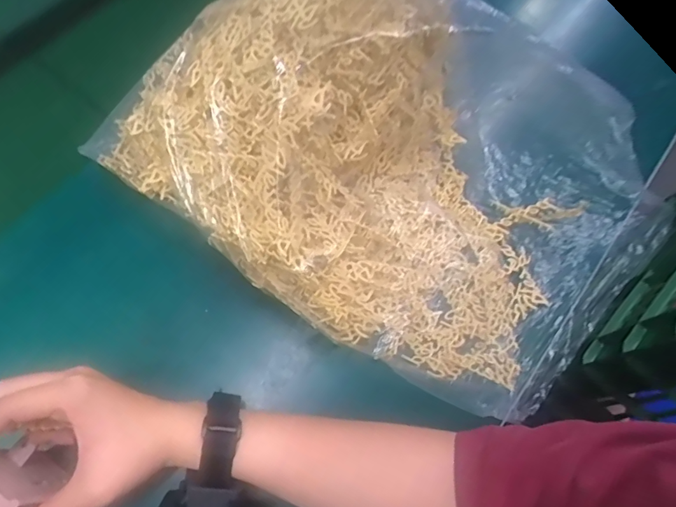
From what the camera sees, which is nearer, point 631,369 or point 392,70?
point 392,70

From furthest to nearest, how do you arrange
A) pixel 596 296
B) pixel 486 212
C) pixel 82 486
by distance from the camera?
pixel 486 212, pixel 596 296, pixel 82 486

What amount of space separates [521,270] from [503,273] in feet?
0.059

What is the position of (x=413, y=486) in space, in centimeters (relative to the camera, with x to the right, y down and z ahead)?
(4.7, 14.9, 28.4)

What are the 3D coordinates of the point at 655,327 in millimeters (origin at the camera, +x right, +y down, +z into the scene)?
(280, 67, 426)

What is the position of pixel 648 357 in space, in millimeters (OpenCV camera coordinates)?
(268, 92, 417)

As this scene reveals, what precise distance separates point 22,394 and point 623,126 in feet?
1.488

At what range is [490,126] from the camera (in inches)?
17.12

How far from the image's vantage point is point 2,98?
1.512 feet

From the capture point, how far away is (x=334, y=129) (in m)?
0.371

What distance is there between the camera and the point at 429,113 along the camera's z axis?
16.84 inches

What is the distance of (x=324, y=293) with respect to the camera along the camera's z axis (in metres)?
0.356

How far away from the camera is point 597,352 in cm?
49.3

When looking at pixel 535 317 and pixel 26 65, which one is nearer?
pixel 535 317

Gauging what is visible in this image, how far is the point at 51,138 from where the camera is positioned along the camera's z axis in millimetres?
476

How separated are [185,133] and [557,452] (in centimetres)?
32.7

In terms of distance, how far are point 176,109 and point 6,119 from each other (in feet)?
0.926

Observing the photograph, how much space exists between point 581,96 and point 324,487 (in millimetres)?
345

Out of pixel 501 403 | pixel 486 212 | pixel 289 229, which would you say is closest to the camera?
pixel 289 229

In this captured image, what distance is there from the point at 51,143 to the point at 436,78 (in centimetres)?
42.5

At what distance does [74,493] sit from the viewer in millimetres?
233

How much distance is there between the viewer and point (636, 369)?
0.435 meters
